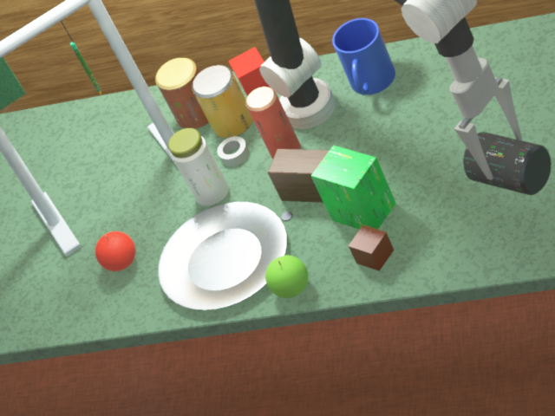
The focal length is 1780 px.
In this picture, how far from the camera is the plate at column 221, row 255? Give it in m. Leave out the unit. 2.85
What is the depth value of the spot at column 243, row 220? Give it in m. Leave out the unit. 2.88
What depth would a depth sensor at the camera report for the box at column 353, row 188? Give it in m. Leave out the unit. 2.70
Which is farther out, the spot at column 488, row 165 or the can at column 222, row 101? can at column 222, row 101
